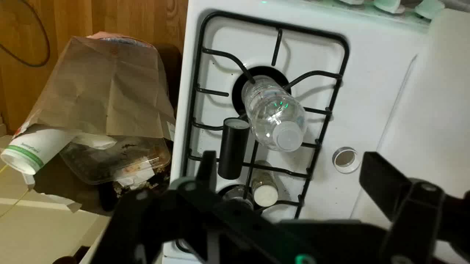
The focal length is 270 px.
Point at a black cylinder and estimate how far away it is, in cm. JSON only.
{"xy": [233, 148], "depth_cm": 40.6}
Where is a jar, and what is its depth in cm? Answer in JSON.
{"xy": [264, 193], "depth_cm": 42.8}
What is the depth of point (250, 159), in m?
0.50
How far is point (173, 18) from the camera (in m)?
1.16
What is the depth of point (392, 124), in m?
0.45
